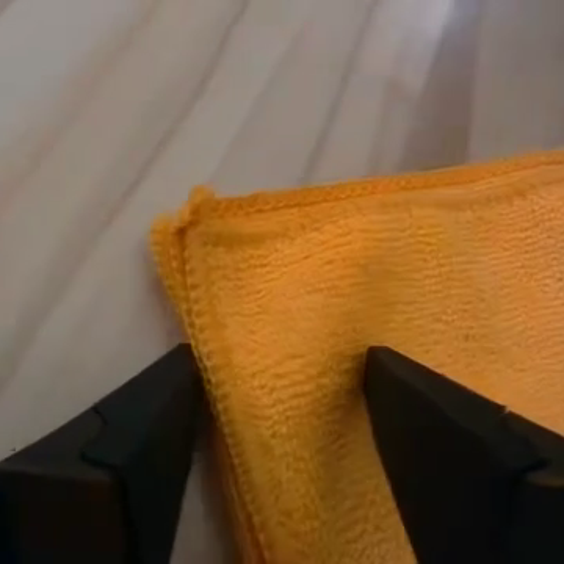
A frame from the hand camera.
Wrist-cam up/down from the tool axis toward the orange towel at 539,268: up
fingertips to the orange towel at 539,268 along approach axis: 33 mm
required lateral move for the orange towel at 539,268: right
